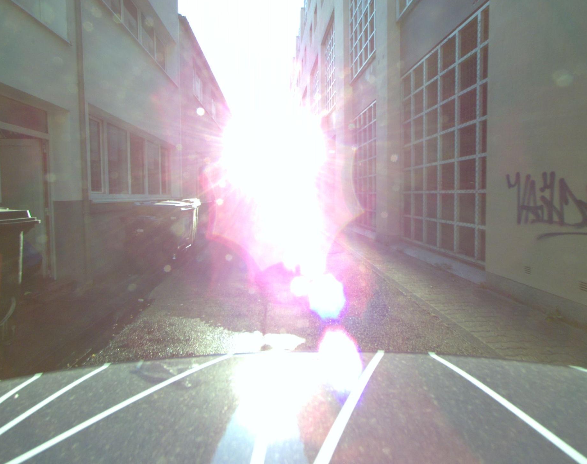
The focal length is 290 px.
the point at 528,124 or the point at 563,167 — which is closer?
the point at 563,167

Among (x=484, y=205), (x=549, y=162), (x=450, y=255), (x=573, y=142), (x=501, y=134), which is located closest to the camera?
(x=573, y=142)

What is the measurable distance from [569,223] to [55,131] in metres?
6.56

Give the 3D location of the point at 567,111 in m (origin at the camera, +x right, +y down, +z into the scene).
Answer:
(2.84, -1.26, 3.05)

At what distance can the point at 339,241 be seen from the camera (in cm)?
968

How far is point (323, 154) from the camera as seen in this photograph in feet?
55.7

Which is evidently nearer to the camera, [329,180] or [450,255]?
[450,255]

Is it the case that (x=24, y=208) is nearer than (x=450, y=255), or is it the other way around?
(x=24, y=208)

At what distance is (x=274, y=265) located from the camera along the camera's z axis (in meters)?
6.98

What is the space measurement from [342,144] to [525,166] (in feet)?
29.7

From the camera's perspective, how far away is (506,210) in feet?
13.0

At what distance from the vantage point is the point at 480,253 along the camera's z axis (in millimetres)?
4983

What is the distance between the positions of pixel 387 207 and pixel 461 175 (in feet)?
8.32

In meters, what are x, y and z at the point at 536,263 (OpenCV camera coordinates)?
(2.84, 0.35, 3.58)

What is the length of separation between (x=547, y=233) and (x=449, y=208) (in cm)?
258

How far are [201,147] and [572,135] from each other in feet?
37.4

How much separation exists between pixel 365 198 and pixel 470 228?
18.0ft

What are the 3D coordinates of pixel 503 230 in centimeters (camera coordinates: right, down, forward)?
(282, -4, 407)

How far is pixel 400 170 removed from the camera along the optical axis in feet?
25.3

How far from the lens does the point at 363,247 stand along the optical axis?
8.58m

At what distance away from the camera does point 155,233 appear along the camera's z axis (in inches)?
209

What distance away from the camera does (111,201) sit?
579cm

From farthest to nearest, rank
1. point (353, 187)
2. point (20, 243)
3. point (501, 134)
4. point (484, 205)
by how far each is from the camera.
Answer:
point (353, 187) > point (484, 205) > point (501, 134) > point (20, 243)
